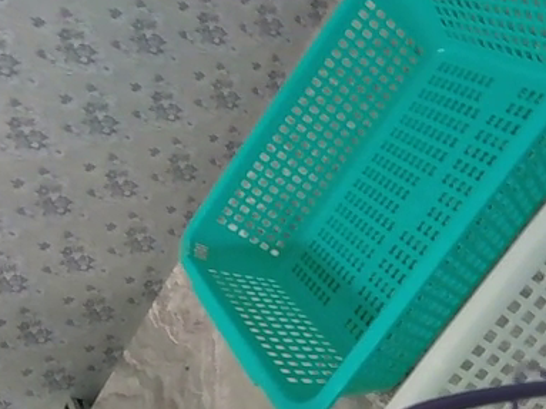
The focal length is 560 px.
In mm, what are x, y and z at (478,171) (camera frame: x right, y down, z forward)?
(168, -27, 457)

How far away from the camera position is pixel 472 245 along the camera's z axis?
1.184 feet

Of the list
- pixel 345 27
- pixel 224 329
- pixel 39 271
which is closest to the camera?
pixel 224 329

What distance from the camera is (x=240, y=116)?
79.6 centimetres

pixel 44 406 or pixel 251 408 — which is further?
pixel 44 406

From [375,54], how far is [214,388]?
373 millimetres

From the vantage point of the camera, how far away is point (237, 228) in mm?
551

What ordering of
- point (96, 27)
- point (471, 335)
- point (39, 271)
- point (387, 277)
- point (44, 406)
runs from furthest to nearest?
point (44, 406) > point (39, 271) > point (96, 27) > point (387, 277) > point (471, 335)

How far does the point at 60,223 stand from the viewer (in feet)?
2.318

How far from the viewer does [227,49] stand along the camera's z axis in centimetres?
75.8

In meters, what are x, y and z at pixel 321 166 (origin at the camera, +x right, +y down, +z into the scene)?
(0.048, -0.038, 0.558)

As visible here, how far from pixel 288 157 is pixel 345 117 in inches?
2.67

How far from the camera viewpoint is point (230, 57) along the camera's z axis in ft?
2.502

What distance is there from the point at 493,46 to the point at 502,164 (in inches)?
7.93

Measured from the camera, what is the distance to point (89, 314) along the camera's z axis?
0.764 meters

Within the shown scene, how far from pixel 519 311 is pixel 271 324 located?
217mm

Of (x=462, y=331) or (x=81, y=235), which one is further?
(x=81, y=235)

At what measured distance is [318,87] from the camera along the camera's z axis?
0.529 m

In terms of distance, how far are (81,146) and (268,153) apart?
11.08 inches

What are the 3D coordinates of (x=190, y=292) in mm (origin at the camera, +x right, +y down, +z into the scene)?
(-102, 109, 683)

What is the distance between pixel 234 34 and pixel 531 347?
57.5 centimetres

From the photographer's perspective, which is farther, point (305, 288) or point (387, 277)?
point (305, 288)

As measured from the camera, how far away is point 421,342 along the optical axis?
15.87 inches
